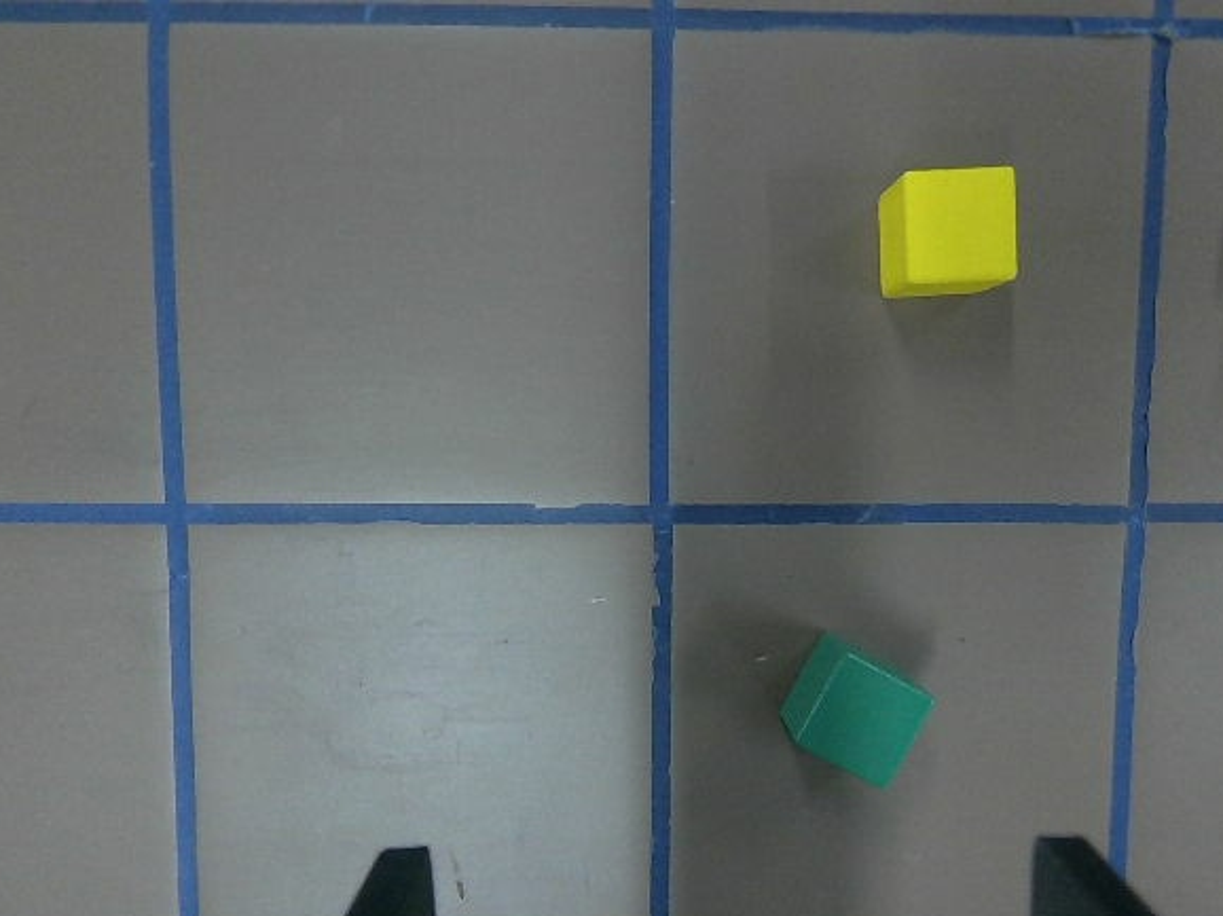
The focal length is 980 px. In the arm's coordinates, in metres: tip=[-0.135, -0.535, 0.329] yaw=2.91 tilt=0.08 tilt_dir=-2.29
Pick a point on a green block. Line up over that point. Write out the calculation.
Green block: at (858, 713)
Where the gripper would land: (654, 598)
Offset right in the picture ≈ 0.092 m
Offset up in the picture ≈ -0.049 m
Picture right, in the arm's axes = (cos(yaw), sin(yaw)) = (cos(2.91), sin(2.91)) = (-0.973, 0.230)
Picture up, in the arm's axes = (-sin(yaw), cos(yaw)) = (-0.230, -0.973)
Move = offset right * picture right + offset up * picture up = 0.092 * (-0.973, 0.230) + (-0.049) * (-0.230, -0.973) = (-0.078, 0.069) m
New position = tip + move = (-0.135, -0.535) + (-0.078, 0.069) = (-0.213, -0.466) m
Length of the move = sqrt((-0.078)^2 + 0.069^2) = 0.104 m
Lined up to begin with (within 0.02 m)? 0.104 >= 0.02, so no
